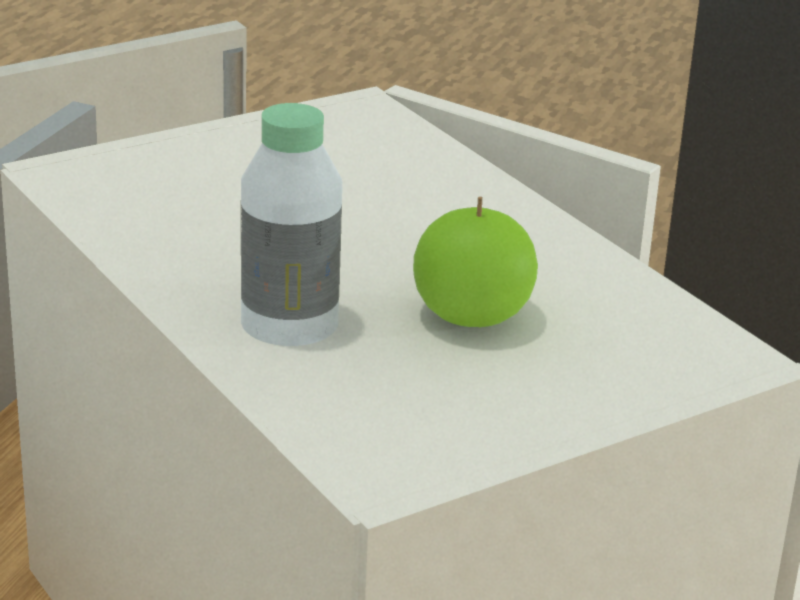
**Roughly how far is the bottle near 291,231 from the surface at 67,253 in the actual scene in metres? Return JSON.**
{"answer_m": 0.18}

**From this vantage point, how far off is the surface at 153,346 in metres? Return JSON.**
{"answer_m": 0.92}

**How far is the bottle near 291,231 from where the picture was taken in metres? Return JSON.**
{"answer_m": 0.87}

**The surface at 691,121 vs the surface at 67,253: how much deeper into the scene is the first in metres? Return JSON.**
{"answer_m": 1.90}

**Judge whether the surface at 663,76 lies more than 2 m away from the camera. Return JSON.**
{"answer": true}

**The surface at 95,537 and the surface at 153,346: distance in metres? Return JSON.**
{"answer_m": 0.20}

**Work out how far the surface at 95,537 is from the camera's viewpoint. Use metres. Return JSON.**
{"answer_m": 1.07}

